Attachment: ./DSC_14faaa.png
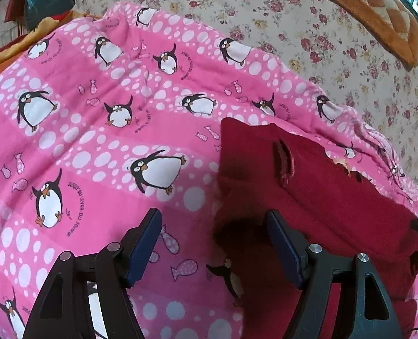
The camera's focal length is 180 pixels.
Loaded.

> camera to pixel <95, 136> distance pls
17.7 cm
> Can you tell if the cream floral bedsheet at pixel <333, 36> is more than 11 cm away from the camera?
yes
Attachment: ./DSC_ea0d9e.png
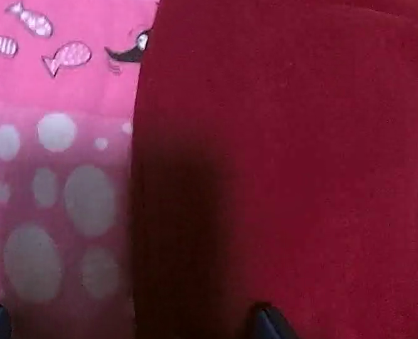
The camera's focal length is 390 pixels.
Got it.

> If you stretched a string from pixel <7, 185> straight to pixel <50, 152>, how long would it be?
1.8 cm
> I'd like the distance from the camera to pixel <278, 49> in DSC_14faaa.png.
25.3 cm
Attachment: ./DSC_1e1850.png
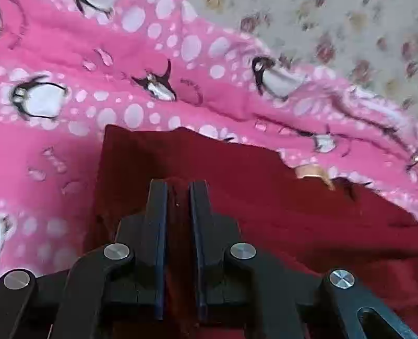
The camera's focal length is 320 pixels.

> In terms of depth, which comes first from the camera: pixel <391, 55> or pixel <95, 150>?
pixel <95, 150>
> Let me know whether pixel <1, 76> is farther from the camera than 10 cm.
yes
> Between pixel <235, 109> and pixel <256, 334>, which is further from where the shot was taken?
pixel <235, 109>
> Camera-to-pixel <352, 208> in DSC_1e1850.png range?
30.4 cm
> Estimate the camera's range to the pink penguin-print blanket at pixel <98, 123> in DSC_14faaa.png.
18.7 cm
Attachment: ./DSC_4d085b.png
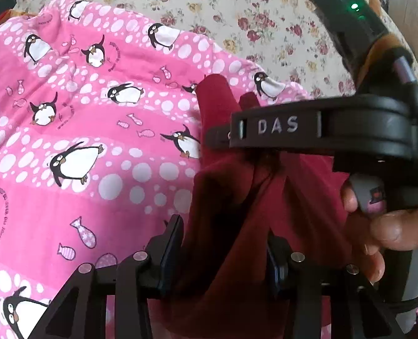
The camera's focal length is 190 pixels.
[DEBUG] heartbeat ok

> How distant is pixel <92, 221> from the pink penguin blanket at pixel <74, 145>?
8.3 cm
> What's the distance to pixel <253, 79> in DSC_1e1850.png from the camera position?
29.3 cm
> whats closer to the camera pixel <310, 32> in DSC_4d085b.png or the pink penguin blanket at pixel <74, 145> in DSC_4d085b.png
the pink penguin blanket at pixel <74, 145> in DSC_4d085b.png
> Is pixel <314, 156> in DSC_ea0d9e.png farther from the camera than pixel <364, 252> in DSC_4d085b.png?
yes
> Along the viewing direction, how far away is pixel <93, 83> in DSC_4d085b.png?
21.9 cm
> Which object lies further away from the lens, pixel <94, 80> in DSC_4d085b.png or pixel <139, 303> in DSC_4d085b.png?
pixel <94, 80> in DSC_4d085b.png
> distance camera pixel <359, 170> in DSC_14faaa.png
26.7 cm
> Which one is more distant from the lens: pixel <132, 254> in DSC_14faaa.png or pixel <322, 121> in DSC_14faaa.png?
pixel <322, 121> in DSC_14faaa.png
